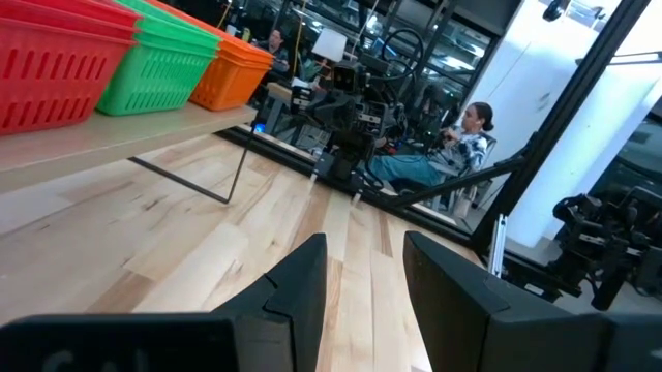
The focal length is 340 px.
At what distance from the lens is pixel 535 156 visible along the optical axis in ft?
2.435

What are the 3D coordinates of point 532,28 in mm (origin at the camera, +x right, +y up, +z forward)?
(2396, 1949, 4004)

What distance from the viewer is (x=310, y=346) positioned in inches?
2.98

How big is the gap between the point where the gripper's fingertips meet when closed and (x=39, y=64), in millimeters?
176

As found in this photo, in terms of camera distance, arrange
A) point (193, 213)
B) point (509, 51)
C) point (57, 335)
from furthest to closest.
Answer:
point (509, 51)
point (193, 213)
point (57, 335)

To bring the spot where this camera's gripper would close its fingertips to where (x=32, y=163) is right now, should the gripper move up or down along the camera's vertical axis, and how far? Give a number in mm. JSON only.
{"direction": "up", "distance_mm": 31}

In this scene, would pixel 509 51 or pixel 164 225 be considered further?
pixel 509 51

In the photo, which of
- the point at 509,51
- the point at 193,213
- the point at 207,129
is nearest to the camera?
the point at 207,129

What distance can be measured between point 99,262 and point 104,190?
12.4cm

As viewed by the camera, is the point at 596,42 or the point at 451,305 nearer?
the point at 451,305

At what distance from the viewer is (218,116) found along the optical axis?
13.66 inches

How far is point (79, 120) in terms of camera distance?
0.656 feet

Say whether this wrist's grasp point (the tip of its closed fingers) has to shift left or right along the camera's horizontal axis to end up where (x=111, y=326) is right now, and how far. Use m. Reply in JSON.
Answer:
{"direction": "left", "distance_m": 0.034}

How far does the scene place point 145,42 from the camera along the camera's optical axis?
0.209 metres

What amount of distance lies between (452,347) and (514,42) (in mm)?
4908

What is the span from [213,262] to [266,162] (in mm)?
375

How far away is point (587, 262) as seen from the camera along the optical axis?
774 mm

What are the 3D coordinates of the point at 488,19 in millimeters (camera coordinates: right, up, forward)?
(1911, 2105, 4096)

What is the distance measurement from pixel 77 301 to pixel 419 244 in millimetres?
300

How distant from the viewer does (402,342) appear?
1.248 ft

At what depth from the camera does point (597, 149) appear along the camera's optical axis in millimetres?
3471

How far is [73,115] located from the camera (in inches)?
7.62

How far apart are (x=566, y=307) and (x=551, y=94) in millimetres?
4228

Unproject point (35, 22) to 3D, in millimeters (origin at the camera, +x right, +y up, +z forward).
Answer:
(-130, 73, 145)

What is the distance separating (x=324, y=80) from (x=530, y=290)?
0.712 meters

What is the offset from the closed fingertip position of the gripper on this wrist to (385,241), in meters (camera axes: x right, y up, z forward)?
(0.083, -0.075, 0.499)

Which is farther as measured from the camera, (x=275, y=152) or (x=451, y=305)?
(x=275, y=152)
